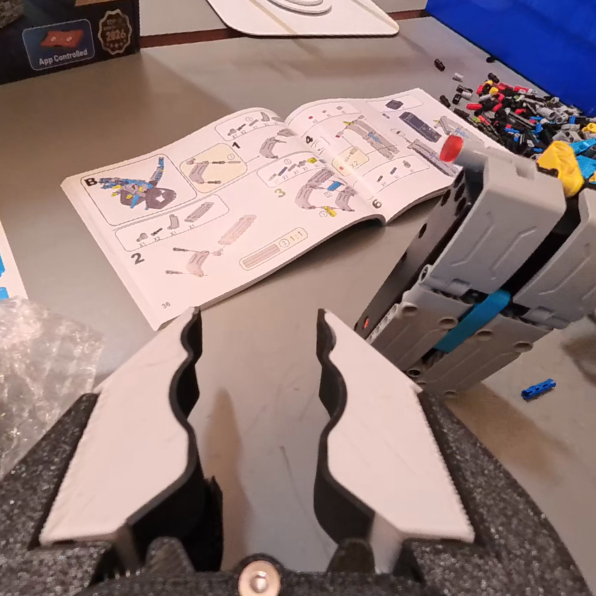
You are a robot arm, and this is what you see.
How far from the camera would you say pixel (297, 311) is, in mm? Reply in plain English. Measured from the camera, pixel (297, 311) is 216 mm away.
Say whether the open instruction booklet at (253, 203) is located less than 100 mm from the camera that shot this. no
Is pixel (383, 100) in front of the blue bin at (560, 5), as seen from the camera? yes
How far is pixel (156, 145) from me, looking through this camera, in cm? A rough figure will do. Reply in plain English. Along the camera's viewing axis, pixel (156, 145) is 27 cm out.
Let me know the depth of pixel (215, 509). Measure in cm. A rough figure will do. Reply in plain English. Pixel (215, 509) is at a depth of 14 cm.
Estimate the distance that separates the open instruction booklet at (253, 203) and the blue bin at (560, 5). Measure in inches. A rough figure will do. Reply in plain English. A straight line from the open instruction booklet at (253, 203) to the blue bin at (560, 5) would be 17 in long.
